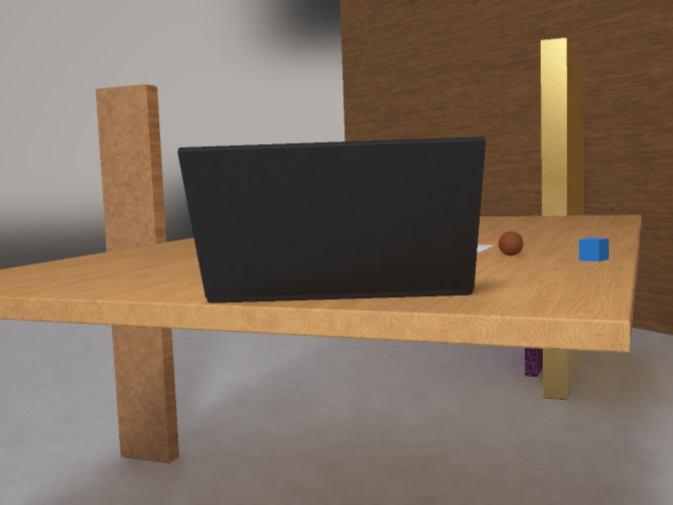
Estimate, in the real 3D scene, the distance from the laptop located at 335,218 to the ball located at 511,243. 0.489 m
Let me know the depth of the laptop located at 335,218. 0.788 m
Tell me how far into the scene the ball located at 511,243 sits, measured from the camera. 1.188 m
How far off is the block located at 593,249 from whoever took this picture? 1.100 m
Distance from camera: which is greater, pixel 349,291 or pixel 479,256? pixel 479,256
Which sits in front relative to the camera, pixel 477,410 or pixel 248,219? pixel 248,219
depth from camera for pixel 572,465 2.098 m
